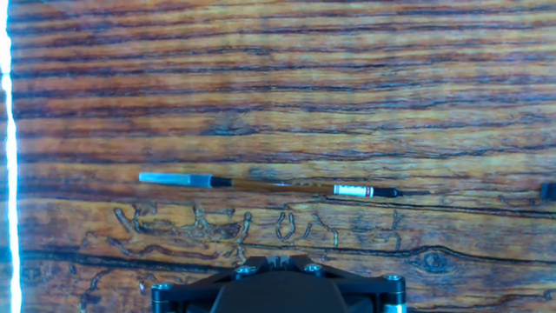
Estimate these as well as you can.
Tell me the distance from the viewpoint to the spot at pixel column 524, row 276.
about 35.7 cm

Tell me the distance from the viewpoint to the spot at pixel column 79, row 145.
about 39.4 cm

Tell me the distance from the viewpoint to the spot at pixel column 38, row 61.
about 40.1 cm

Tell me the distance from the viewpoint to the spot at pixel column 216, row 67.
about 38.7 cm

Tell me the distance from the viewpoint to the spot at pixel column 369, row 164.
about 37.2 cm

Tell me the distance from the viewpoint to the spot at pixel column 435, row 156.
about 36.8 cm

